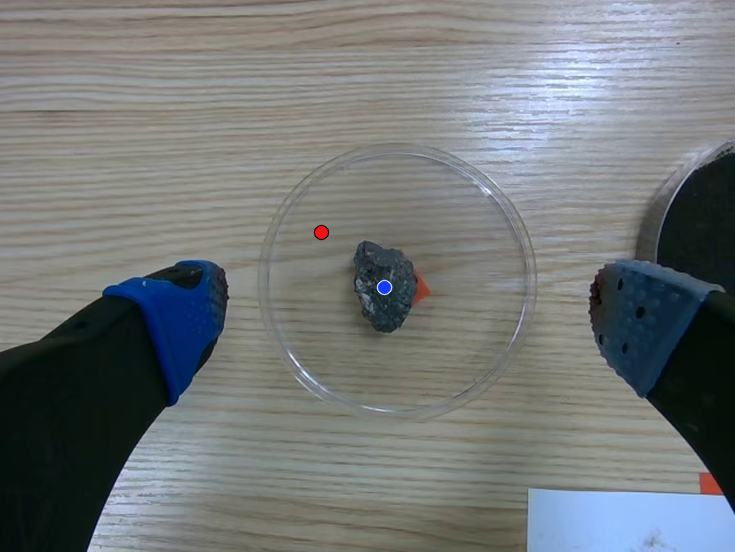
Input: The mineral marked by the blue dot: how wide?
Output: 2.0 cm.
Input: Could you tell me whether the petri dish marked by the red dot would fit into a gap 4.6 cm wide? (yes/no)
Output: No.
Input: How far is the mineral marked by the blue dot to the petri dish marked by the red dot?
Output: 3.3 cm.
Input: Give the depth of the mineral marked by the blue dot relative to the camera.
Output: 14.2 cm.
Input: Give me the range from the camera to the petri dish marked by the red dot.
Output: 15.9 cm.
